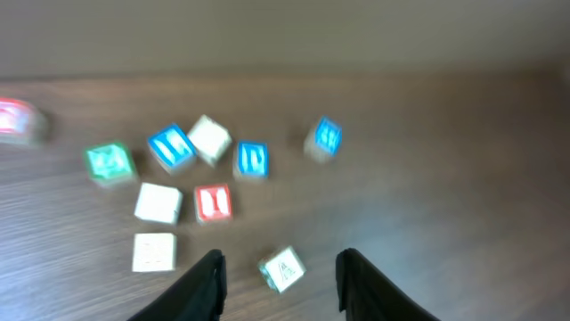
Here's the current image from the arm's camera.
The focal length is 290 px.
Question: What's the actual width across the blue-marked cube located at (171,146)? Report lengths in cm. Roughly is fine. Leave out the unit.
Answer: 3

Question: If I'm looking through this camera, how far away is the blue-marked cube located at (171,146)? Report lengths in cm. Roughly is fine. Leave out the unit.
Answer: 27

